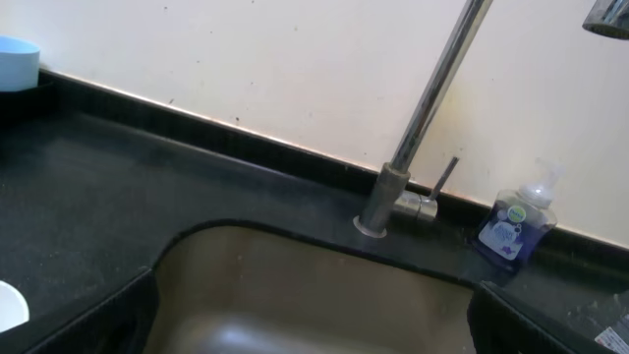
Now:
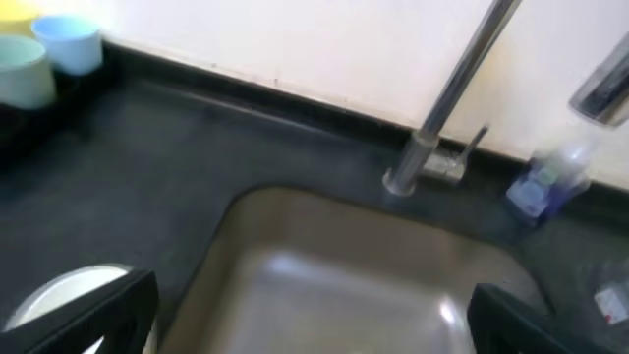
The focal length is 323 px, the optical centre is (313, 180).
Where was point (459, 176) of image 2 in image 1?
[433, 214]
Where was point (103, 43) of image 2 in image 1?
[41, 71]
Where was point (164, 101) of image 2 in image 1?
[106, 135]
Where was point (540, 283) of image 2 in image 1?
hidden
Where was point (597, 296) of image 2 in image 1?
[596, 338]
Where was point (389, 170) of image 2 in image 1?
[360, 212]
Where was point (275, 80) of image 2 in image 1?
[237, 119]
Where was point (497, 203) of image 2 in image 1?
[470, 248]
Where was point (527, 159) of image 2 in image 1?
[491, 204]
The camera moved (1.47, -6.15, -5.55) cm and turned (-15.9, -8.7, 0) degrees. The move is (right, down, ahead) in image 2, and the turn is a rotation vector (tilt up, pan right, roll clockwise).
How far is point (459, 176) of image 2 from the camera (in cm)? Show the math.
In image 1: (433, 214)
Lens distortion: small
Without the rotation = (433, 214) rotated by (15.9, 8.7, 0) degrees = (494, 123)
Shift in y = 123 − 176 = -53 px
Pixels from centre = 123 − 180 = -57 px
Depth = (focal length × move down − pixels from centre × move ahead) / shift = (323 × (-6.15) − (-57) × (-5.55)) / (-53) = (-1986.45 − 316.35) / (-53) = -2302.8 / (-53) = 43.4 cm
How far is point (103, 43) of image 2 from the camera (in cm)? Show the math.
In image 1: (41, 71)
Lens distortion: small
Without the rotation = (41, 71) rotated by (15.9, 8.7, 0) degrees = (86, -22)
Shift in y = -22 − 43 = -65 px
Pixels from centre = -22 − 180 = -202 px
Depth = (focal length × move down − pixels from centre × move ahead) / shift = (323 × (-6.15) − (-202) × (-5.55)) / (-65) = (-1986.45 − 1121.1) / (-65) = -3107.55 / (-65) = 47.8 cm
